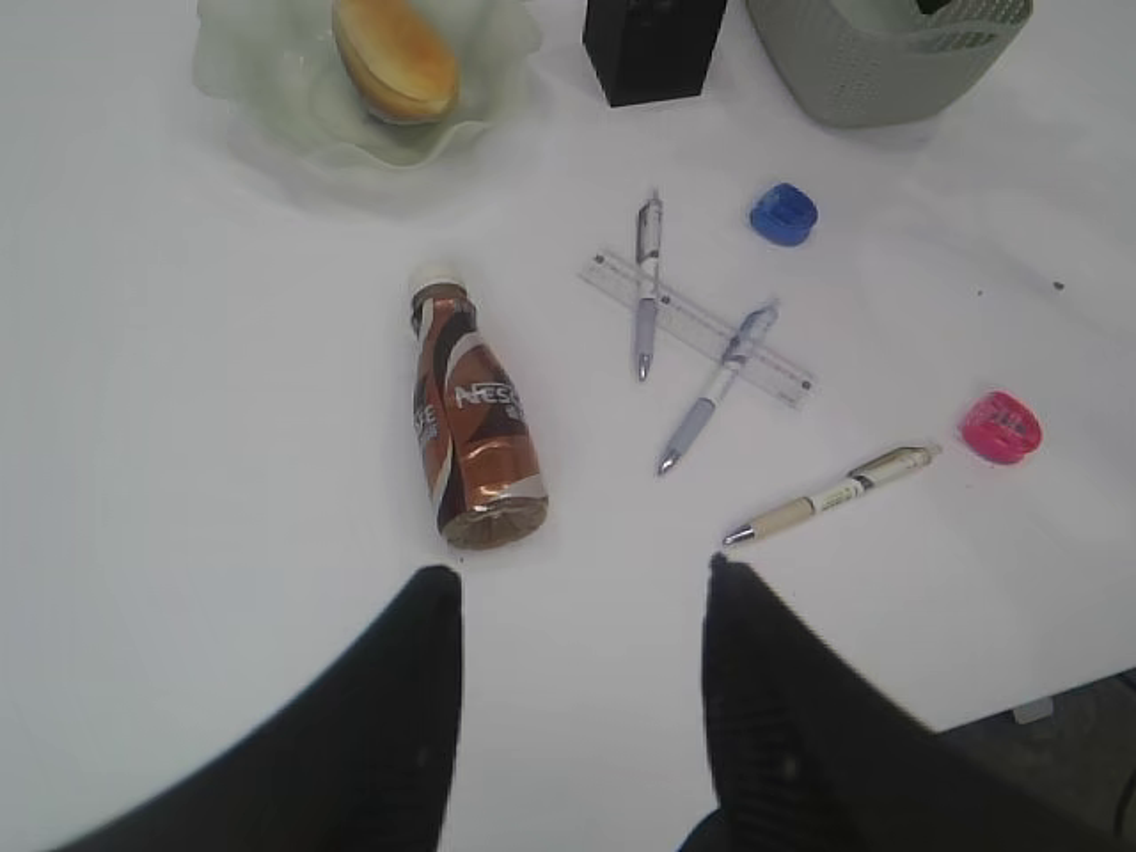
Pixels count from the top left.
Q: A scanner reads this picture one horizontal line at a time, beginning with the bottom line. Which of the white cap at x=428, y=274 or the bottle at x=480, y=457 does it reach first?
A: The bottle.
Q: If you spun the picture half a turn, which of the bottle at x=480, y=457 or the white cap at x=428, y=274 would sit lower in the frame?
A: The white cap.
